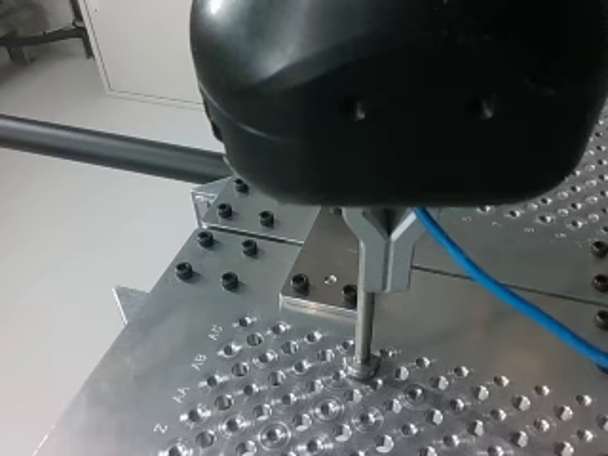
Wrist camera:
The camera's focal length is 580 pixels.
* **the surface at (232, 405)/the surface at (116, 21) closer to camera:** the surface at (232, 405)
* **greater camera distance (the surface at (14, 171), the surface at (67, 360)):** the surface at (14, 171)
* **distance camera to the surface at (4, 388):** 1.17 meters
